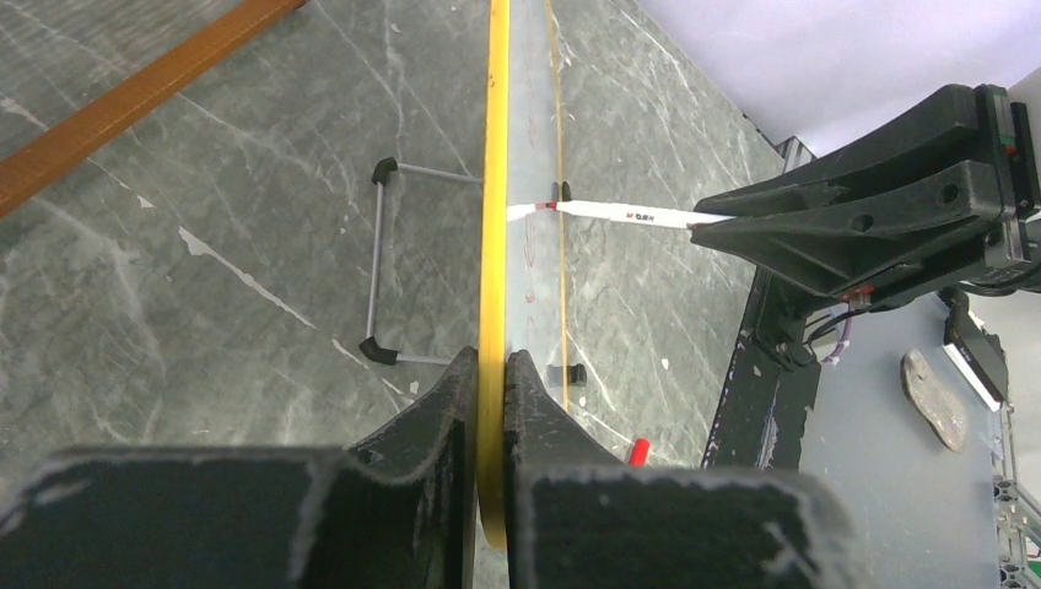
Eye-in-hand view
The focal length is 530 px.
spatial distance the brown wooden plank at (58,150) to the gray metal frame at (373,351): 8 inches.
